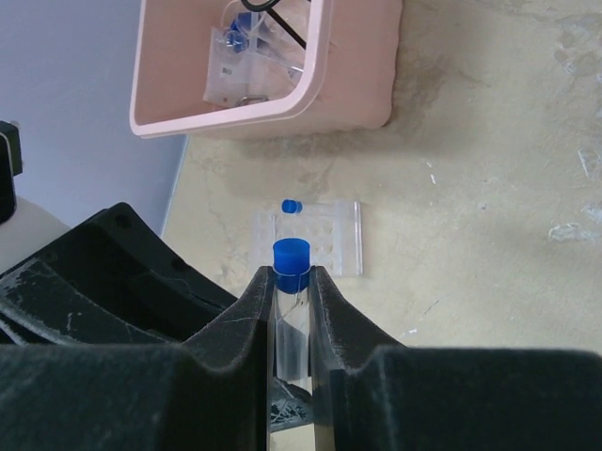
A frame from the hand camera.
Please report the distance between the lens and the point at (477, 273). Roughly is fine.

Its depth is about 0.34 m.

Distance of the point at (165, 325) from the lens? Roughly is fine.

Maybe 0.18 m.

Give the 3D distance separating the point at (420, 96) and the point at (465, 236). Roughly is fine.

That's roughly 0.14 m.

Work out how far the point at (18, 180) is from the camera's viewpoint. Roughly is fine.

I'd estimate 0.58 m.

